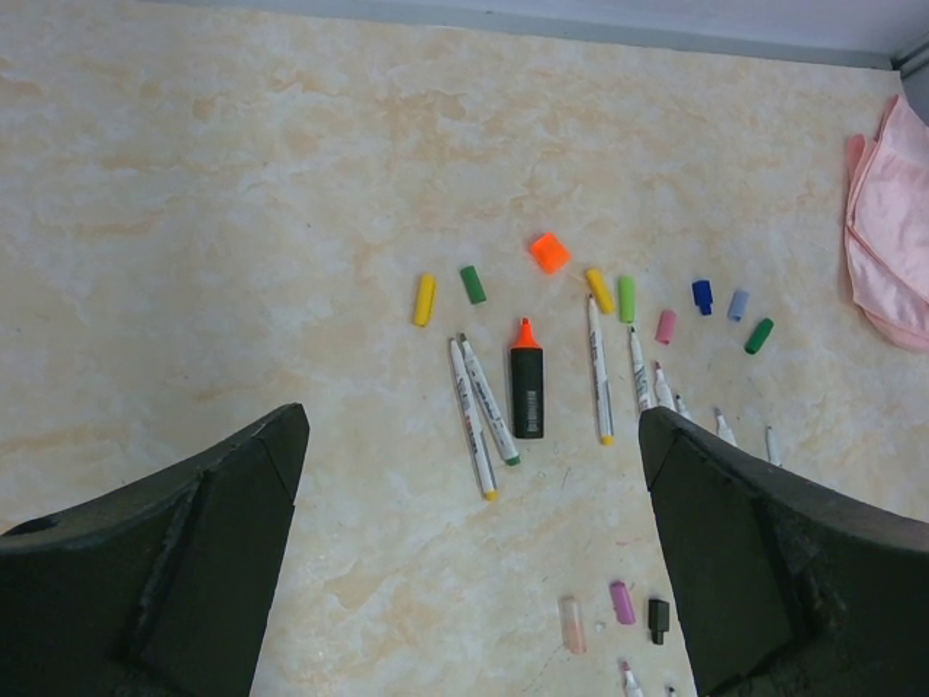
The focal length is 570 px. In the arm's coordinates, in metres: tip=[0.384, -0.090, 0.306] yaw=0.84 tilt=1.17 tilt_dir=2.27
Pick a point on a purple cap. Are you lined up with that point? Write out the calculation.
Purple cap: pixel (624, 609)
Spot straight below the gripper: (361, 477)
Gap right in the picture ≈ 0.215 m
Gap up in the picture ≈ -0.101 m
Picture right, in the arm's axes = (cos(yaw), sin(yaw)) = (cos(0.84), sin(0.84)) = (0.667, 0.745)
Picture up, in the arm's axes = (-sin(yaw), cos(yaw)) = (-0.745, 0.667)
Move = gap right · picture right + gap up · picture up = 0.215 · (0.667, 0.745) + (-0.101) · (-0.745, 0.667) = (0.219, 0.093) m
Target = tip + move = (0.384, -0.090) + (0.219, 0.093) = (0.603, 0.003) m
Distance to move = √(0.219² + 0.093²) = 0.238 m
Lined up (within 0.02 m)? 0.238 ≥ 0.02, so no
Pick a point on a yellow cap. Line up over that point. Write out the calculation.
Yellow cap: pixel (601, 291)
Spot straight below the gripper: (361, 477)
Gap right in the picture ≈ 0.202 m
Gap up in the picture ≈ 0.164 m
Picture right, in the arm's axes = (cos(yaw), sin(yaw)) = (cos(0.84), sin(0.84)) = (0.667, 0.745)
Picture up, in the arm's axes = (-sin(yaw), cos(yaw)) = (-0.745, 0.667)
Move = gap right · picture right + gap up · picture up = 0.202 · (0.667, 0.745) + 0.164 · (-0.745, 0.667) = (0.013, 0.260) m
Target = tip + move = (0.384, -0.090) + (0.013, 0.260) = (0.397, 0.170) m
Distance to move = √(0.013² + 0.260²) = 0.260 m
Lined up already (within 0.02 m)? 0.260 ≥ 0.02, so no
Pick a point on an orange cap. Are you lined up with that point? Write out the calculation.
Orange cap: pixel (549, 253)
Spot straight below the gripper: (361, 477)
Gap right in the picture ≈ 0.150 m
Gap up in the picture ≈ 0.191 m
Picture right, in the arm's axes = (cos(yaw), sin(yaw)) = (cos(0.84), sin(0.84)) = (0.667, 0.745)
Picture up, in the arm's axes = (-sin(yaw), cos(yaw)) = (-0.745, 0.667)
Move = gap right · picture right + gap up · picture up = 0.150 · (0.667, 0.745) + 0.191 · (-0.745, 0.667) = (-0.042, 0.239) m
Target = tip + move = (0.384, -0.090) + (-0.042, 0.239) = (0.342, 0.149) m
Distance to move = √((-0.042)² + 0.239²) = 0.243 m
Lined up (within 0.02 m)? 0.243 ≥ 0.02, so no
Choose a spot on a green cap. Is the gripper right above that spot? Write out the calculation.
Green cap: pixel (469, 275)
Spot straight below the gripper: (361, 477)
Gap right in the picture ≈ 0.078 m
Gap up in the picture ≈ 0.163 m
Picture right, in the arm's axes = (cos(yaw), sin(yaw)) = (cos(0.84), sin(0.84)) = (0.667, 0.745)
Picture up, in the arm's axes = (-sin(yaw), cos(yaw)) = (-0.745, 0.667)
Move = gap right · picture right + gap up · picture up = 0.078 · (0.667, 0.745) + 0.163 · (-0.745, 0.667) = (-0.069, 0.167) m
Target = tip + move = (0.384, -0.090) + (-0.069, 0.167) = (0.315, 0.077) m
Distance to move = √((-0.069)² + 0.167²) = 0.181 m
Lined up (within 0.02 m)? 0.181 ≥ 0.02, so no
